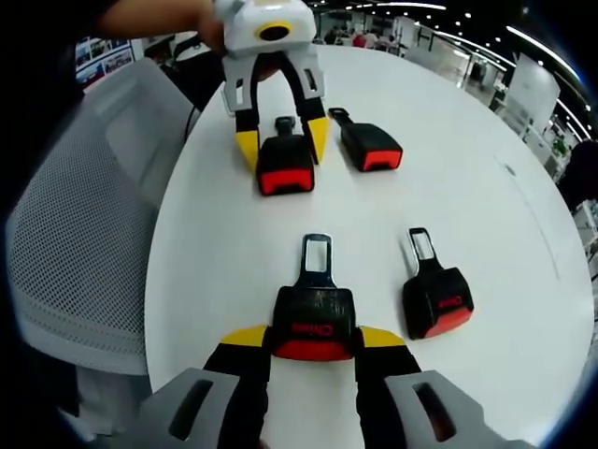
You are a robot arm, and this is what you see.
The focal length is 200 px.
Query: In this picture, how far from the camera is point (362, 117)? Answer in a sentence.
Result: Point (362, 117) appears at a camera distance of 275 mm.
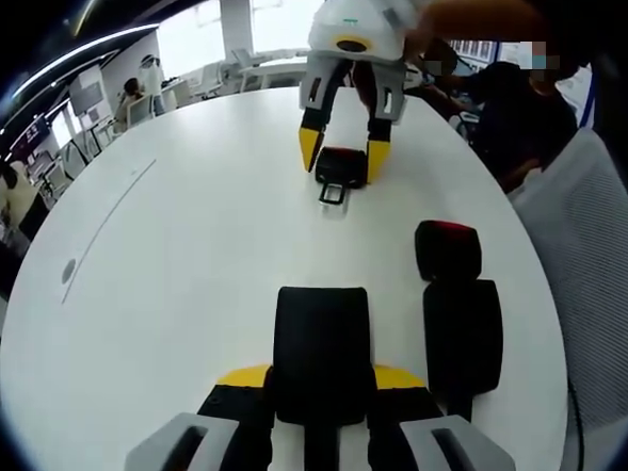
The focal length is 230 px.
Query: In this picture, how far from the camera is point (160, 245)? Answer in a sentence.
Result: Point (160, 245) appears at a camera distance of 190 mm.
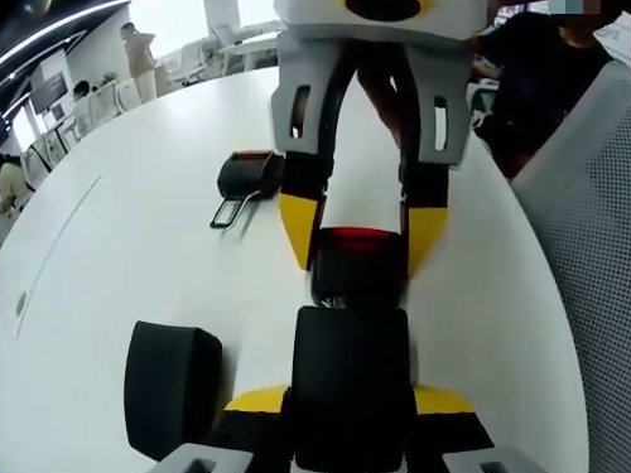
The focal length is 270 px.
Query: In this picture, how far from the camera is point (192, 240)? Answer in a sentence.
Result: Point (192, 240) appears at a camera distance of 199 mm.
